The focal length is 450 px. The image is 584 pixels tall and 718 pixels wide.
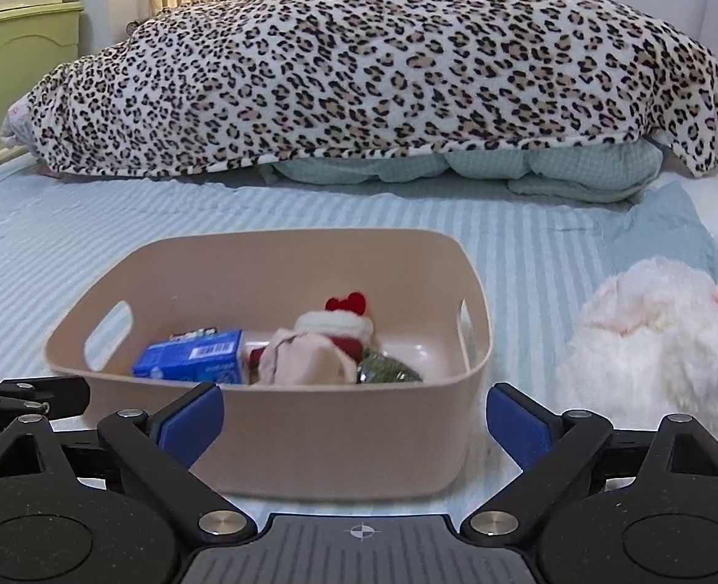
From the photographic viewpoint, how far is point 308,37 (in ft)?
2.112

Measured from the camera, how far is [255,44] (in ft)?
2.181

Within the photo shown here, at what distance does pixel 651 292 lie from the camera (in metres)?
0.294

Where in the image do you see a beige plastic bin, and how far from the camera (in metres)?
[75,337], 0.292 metres

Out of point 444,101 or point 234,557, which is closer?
point 234,557

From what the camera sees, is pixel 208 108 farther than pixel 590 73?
Yes

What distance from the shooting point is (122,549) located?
48 mm

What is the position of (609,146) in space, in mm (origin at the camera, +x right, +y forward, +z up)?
(384, 606, 222)

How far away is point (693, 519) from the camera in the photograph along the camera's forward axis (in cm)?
4.9

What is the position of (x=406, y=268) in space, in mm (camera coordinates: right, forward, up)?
(41, 395, 20)

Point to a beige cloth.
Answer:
(303, 359)

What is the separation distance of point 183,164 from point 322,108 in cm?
28.7

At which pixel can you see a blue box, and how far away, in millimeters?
[192, 356], 352 millimeters

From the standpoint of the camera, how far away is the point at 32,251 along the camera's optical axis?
587 mm

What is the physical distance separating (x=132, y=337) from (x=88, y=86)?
2.394 feet

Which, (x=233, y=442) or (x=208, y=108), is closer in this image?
(x=233, y=442)

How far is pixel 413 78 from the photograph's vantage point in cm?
62.6

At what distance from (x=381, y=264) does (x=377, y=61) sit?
0.393m

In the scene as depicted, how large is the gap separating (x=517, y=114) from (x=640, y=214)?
0.802ft

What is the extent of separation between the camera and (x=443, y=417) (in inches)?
9.15

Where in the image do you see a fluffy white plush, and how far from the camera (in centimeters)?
(666, 350), 24.3 centimeters
